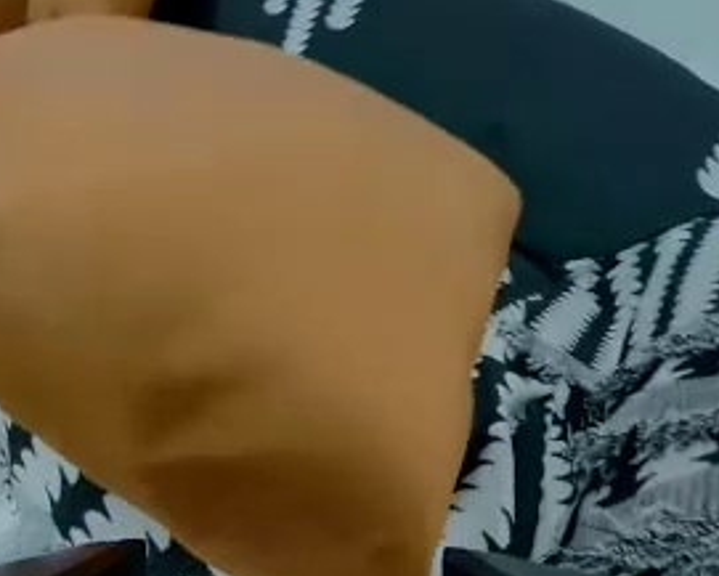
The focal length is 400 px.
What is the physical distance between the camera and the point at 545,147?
476 millimetres

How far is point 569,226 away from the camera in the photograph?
48.4 cm

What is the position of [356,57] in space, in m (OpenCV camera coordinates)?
(0.003, -0.336, 0.568)

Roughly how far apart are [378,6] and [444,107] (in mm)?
174

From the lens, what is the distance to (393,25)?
526 mm

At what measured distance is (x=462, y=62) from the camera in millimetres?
497

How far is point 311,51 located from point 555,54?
0.35m

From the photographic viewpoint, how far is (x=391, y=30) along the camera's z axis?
530 millimetres

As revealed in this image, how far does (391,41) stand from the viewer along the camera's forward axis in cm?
53.5

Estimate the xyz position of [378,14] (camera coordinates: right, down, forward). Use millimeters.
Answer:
(34, -382, 532)

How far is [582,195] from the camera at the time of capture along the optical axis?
467 millimetres

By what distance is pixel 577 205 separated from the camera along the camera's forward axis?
18.65 inches

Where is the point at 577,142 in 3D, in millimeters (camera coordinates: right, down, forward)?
(254, -175, 454)

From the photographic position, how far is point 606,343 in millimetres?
375
